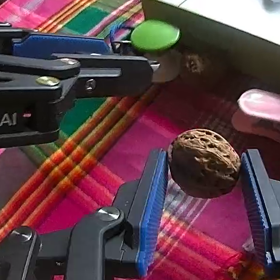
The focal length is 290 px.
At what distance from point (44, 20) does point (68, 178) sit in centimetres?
19.3

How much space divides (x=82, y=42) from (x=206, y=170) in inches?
4.07

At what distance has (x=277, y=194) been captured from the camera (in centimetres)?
8.8

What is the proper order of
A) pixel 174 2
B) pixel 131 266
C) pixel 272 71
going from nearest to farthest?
1. pixel 131 266
2. pixel 272 71
3. pixel 174 2

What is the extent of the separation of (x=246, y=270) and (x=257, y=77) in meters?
0.119

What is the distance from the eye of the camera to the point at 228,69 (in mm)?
187

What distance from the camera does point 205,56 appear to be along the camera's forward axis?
171 millimetres

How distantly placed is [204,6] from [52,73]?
0.600 ft

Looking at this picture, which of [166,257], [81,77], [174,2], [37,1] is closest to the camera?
[81,77]

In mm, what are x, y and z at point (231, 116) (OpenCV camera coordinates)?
(54, -13, 169)

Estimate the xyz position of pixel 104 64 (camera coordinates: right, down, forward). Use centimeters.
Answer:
(-1.7, -3.3, 12.8)

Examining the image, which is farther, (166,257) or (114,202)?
(166,257)

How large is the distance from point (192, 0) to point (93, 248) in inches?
9.11

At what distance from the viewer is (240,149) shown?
0.156 metres

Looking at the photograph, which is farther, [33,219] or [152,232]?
[33,219]

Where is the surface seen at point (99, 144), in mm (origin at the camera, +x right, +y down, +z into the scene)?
(-25, 3, 182)

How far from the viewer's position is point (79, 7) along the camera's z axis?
28.2 cm

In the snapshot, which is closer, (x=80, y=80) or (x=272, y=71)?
(x=80, y=80)

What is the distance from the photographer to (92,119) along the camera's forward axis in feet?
0.638

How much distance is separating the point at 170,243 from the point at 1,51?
133mm

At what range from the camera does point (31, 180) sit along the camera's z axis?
17.9 cm

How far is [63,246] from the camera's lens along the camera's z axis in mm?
81

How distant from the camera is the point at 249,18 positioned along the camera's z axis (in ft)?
0.688
